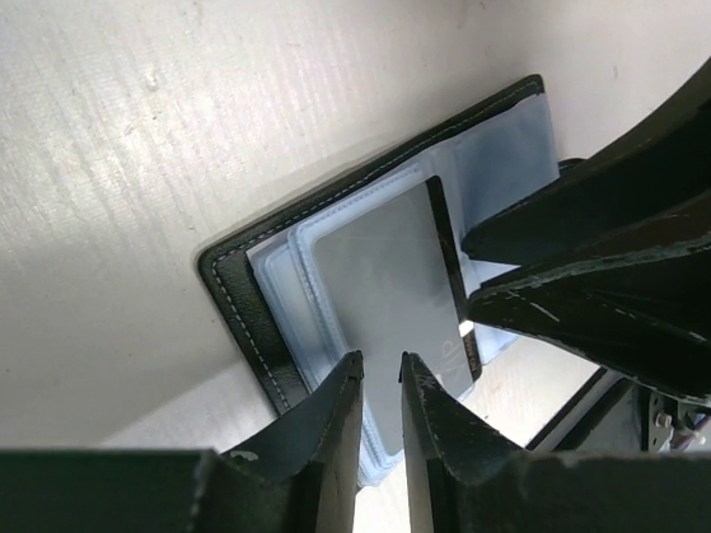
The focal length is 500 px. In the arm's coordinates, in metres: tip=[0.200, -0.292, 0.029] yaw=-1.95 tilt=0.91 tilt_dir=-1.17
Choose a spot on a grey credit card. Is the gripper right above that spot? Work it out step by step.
Grey credit card: pixel (380, 279)
Spot straight below the gripper: (340, 345)
Gap right in the image ≈ 0.018 m
Gap up in the image ≈ 0.019 m
Image right, in the arm's axes = (cos(yaw), sin(yaw)) = (cos(-1.95), sin(-1.95)) = (-0.370, -0.929)
Image up, in the arm's axes = (-sin(yaw), cos(yaw)) = (0.929, -0.370)
Move = gap right * image right + gap up * image up = 0.018 * (-0.370, -0.929) + 0.019 * (0.929, -0.370) = (0.011, -0.024) m
Goal = tip + move = (0.200, -0.292) + (0.011, -0.024) = (0.211, -0.316) m
Length of the move = sqrt(0.011^2 + (-0.024)^2) = 0.026 m
Lined up (within 0.02 m)? 0.026 >= 0.02, so no
